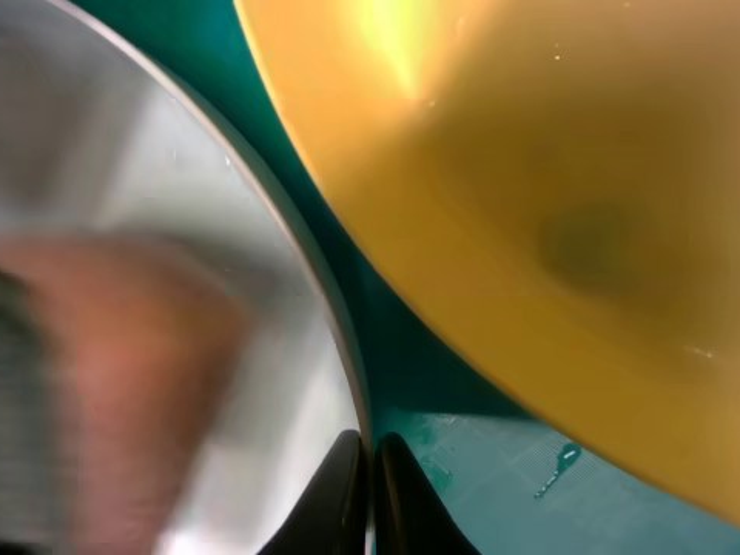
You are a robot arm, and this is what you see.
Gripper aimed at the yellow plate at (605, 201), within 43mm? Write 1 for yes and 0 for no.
0

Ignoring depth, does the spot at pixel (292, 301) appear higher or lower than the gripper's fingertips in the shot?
higher

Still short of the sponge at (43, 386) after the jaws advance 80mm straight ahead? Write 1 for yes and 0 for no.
0

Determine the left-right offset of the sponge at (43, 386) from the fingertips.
left 87mm

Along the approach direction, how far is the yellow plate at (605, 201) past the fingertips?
approximately 8mm

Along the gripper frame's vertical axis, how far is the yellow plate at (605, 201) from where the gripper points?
up 48mm

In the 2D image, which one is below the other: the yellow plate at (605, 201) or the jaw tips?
the jaw tips

